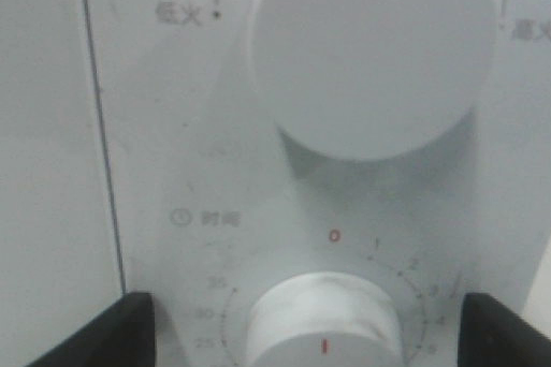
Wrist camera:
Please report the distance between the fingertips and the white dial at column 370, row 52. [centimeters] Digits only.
6.7
